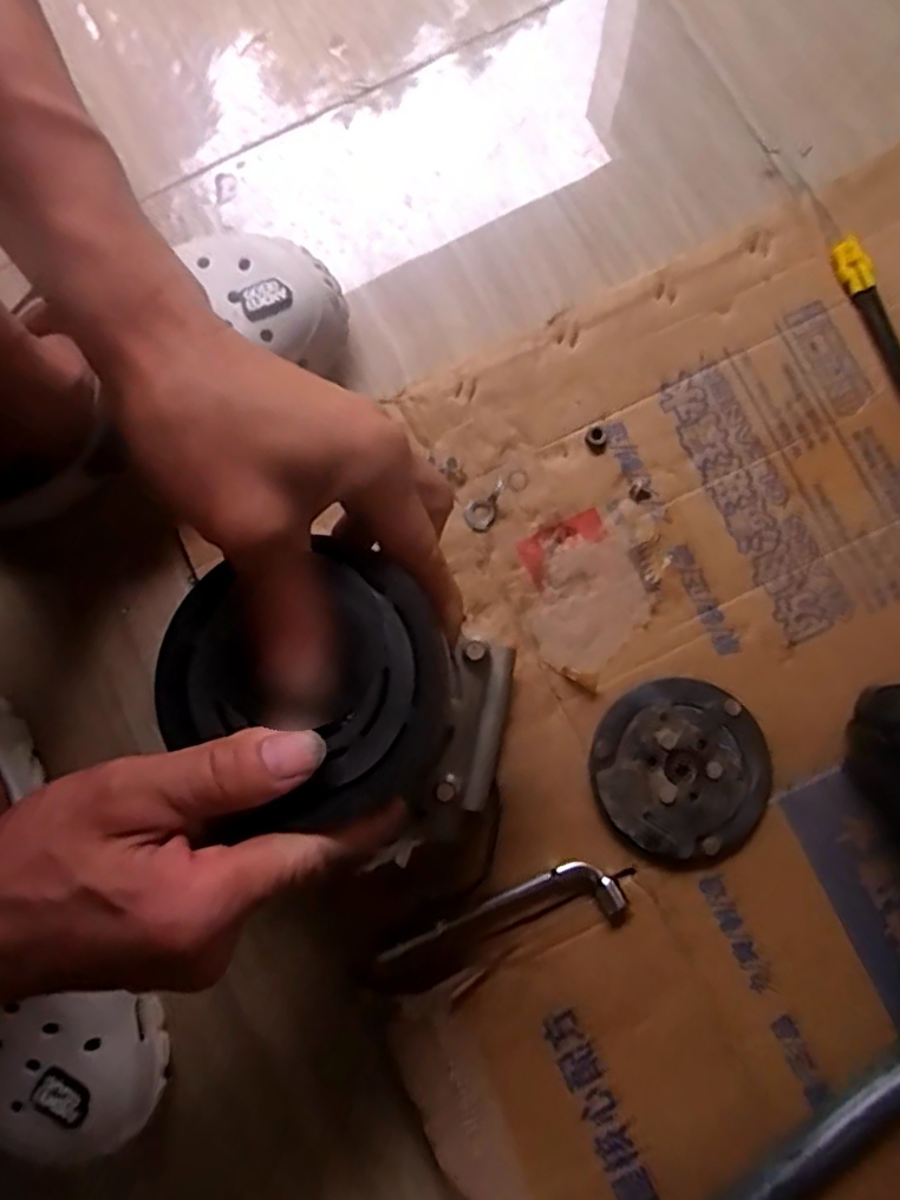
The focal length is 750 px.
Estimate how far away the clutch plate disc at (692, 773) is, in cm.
43.5
